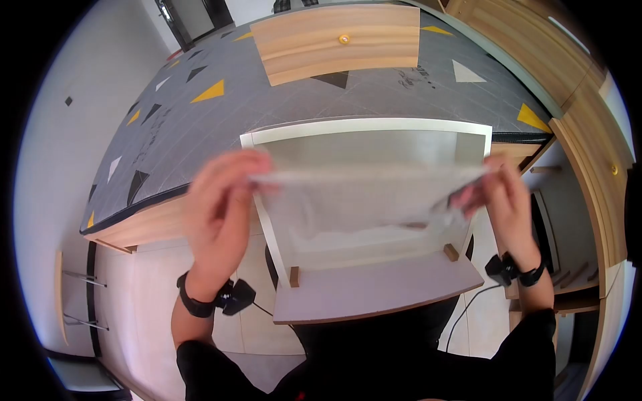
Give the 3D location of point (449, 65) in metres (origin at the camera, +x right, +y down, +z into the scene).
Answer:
(0.356, -0.440, 0.400)

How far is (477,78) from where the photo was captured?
369mm

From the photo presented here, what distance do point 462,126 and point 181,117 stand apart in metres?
0.708

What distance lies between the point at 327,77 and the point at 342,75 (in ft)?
0.118

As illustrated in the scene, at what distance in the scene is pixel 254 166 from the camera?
13.9cm

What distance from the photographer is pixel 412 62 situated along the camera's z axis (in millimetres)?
398

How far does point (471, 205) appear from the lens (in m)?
0.206

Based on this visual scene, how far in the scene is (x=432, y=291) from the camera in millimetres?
312

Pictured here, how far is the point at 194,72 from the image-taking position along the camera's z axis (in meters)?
0.616

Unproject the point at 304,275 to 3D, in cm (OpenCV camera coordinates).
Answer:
(-4.5, 11.3, 37.5)

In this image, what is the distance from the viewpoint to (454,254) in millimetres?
356

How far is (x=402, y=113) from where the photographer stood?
0.336 m

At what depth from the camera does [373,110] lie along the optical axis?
34.5 cm

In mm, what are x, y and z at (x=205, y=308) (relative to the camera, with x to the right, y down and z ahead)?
(-148, 113, 198)
